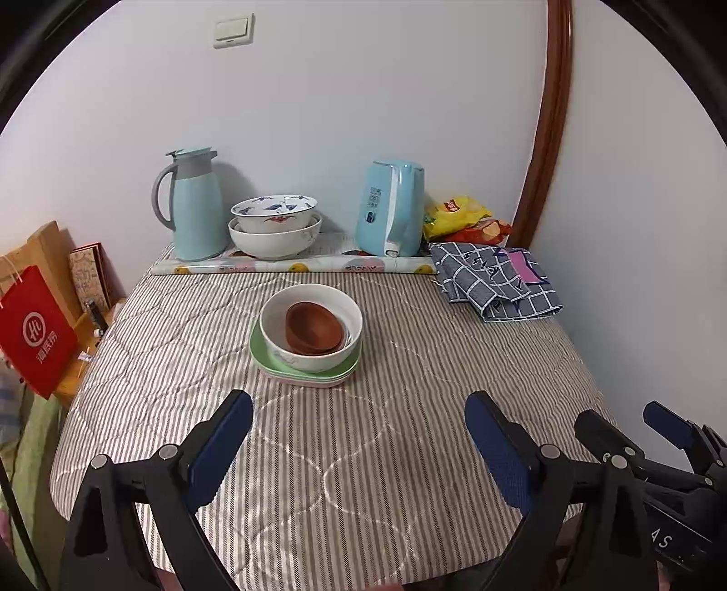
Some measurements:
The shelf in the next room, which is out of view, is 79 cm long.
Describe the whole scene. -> A table with a striped cover stands against a pale wall, with stacked bowls near its middle. Along the back are a light blue jug, more bowls, another blue container with a handle, some colourful packets and a folded checked cloth. A red bag hangs at the left, and black gripper parts reach in from the bottom of the view.
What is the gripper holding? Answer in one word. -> Nothing
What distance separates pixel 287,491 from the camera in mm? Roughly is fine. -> 238mm
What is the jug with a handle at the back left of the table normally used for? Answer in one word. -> Pouring
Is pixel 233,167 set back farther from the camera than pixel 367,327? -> yes
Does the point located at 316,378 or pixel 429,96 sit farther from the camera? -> pixel 429,96
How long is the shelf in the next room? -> The shelf in the next room is 79 cm long.
